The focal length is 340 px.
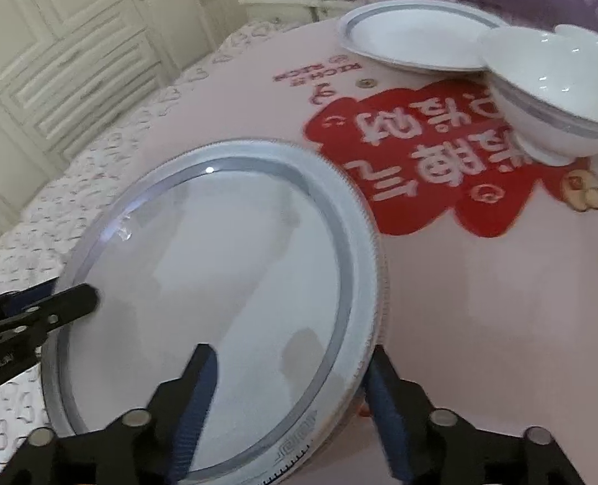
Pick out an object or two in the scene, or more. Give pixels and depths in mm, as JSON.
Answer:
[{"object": "smaller plate", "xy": [416, 39], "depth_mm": 329}, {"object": "large white plate", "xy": [228, 277], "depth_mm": 164}, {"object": "round pink table", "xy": [544, 343], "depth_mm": 139}]

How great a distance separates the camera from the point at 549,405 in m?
0.12

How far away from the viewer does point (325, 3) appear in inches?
42.93

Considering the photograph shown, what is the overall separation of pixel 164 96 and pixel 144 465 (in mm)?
1519

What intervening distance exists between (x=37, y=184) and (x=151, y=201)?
1.75 metres

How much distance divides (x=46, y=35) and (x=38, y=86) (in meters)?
0.26

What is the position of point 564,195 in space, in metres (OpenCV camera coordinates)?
(0.184, -0.036, 0.183)

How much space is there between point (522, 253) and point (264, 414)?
6.50 inches

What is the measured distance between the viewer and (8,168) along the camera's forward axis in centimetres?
120.9

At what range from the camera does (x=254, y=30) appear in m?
1.35

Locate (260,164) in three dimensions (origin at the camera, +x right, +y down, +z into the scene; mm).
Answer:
(-20, -41, 176)

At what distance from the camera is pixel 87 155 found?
47.98 inches

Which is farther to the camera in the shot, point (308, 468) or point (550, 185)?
point (550, 185)

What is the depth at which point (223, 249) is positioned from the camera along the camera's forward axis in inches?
6.70

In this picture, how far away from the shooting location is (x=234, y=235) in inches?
6.73

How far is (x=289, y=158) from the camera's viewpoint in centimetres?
16.6

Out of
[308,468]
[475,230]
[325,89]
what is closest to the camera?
[308,468]

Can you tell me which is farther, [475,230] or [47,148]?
[47,148]
